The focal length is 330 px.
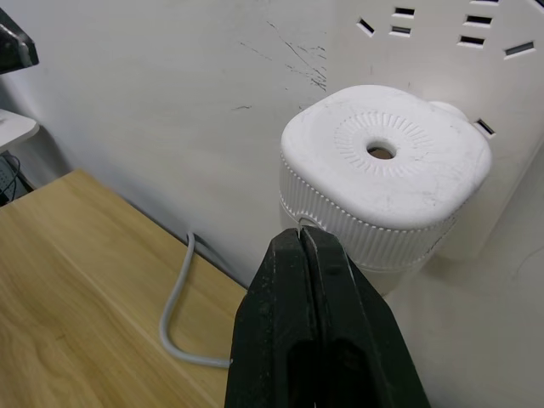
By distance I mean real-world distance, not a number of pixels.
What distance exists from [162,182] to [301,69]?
0.871ft

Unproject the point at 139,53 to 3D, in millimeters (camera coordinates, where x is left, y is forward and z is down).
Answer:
(108, 267, -120)

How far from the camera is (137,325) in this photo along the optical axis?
31.5cm

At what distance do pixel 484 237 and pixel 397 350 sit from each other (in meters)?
0.106

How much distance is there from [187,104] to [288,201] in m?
0.184

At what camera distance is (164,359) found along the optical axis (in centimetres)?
29.1

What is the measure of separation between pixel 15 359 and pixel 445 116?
38.5 centimetres

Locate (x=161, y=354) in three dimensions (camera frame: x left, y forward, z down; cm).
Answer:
(10.0, 29.5, 13.6)

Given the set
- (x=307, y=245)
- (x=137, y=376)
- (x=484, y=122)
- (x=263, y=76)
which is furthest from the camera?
(x=137, y=376)

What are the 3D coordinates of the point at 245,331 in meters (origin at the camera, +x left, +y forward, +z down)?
(0.005, 0.061, 0.024)

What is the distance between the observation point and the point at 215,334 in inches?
12.05

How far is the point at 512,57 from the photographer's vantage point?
0.101 m

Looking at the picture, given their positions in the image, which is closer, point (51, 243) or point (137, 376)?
point (137, 376)

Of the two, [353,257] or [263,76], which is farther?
[263,76]

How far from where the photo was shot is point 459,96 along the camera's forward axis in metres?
0.115

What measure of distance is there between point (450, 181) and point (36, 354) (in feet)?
1.202

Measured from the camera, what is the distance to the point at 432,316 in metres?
0.213

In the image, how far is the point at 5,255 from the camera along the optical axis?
38.7cm

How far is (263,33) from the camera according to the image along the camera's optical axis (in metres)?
0.179

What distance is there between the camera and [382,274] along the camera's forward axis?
0.338 feet

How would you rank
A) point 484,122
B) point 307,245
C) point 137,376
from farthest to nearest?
1. point 137,376
2. point 484,122
3. point 307,245

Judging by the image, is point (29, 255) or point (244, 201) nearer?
point (244, 201)
